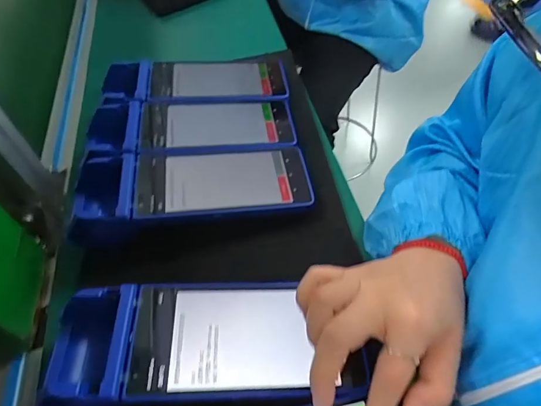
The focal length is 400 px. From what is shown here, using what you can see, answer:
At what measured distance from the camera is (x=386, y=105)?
208.5cm

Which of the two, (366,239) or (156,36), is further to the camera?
(156,36)

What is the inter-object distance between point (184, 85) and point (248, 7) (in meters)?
0.268

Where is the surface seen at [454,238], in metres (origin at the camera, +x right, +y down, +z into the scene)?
(0.134, 0.025, 0.289)

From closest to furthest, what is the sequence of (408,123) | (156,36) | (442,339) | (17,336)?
(442,339) < (17,336) < (156,36) < (408,123)

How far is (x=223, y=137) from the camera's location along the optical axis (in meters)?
0.479

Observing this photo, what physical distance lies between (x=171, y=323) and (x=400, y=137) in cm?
211.4

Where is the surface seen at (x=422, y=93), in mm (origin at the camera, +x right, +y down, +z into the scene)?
(812, -583, 2127)

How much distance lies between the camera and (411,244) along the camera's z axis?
294mm

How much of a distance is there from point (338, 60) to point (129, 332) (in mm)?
803

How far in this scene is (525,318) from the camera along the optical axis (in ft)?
0.764

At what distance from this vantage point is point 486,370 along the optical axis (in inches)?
9.85

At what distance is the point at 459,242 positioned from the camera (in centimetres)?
28.7

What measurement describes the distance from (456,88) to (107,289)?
90.65 inches

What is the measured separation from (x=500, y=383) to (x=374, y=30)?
792 mm

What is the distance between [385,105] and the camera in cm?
207.5

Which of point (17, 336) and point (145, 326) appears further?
point (17, 336)

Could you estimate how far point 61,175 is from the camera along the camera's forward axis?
444 millimetres

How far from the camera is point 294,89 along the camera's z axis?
0.483 meters

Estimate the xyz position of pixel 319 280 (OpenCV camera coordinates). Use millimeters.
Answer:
(32, 50, 257)

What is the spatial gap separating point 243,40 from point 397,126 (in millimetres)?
1649

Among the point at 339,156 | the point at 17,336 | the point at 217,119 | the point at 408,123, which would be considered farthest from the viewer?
the point at 408,123

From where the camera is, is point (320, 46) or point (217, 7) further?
point (320, 46)
